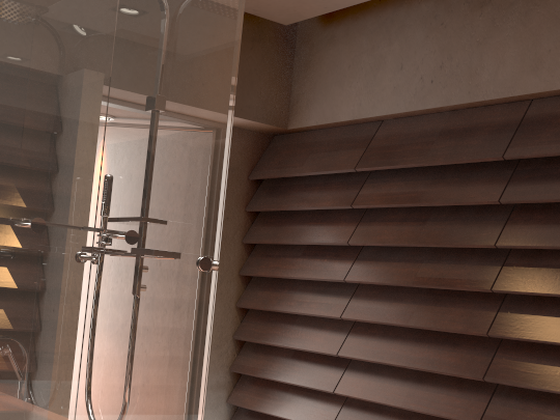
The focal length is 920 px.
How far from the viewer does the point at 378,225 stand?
4567mm

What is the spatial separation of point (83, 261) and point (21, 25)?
2.07ft

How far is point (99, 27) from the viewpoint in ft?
8.41

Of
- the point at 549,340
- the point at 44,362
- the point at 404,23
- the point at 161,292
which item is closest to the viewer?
the point at 44,362

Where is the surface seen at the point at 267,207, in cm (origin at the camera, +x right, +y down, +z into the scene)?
(-7, -1, 529)

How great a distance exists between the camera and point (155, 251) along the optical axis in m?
2.65

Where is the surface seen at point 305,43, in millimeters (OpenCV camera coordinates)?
(149, -952, 5332)

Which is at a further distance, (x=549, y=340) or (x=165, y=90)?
(x=549, y=340)

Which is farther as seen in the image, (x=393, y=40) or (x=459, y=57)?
(x=393, y=40)

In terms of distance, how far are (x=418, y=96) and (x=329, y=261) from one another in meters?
0.99

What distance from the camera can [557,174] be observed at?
372 cm

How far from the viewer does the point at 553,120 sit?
381 centimetres

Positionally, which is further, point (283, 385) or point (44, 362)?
point (283, 385)

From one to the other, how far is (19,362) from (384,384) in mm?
2316

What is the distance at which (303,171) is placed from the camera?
5.06 metres

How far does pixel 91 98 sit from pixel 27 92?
176 millimetres

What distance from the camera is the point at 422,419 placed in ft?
13.7

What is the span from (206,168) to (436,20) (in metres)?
2.12

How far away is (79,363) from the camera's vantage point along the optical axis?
250cm

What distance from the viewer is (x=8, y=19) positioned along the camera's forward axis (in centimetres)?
242

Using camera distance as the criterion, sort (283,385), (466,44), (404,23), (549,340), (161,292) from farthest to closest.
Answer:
(283,385) > (404,23) > (466,44) > (549,340) > (161,292)

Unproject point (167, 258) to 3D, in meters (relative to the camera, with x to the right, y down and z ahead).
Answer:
(-0.32, 0.14, 2.67)

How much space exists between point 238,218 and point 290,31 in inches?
44.2
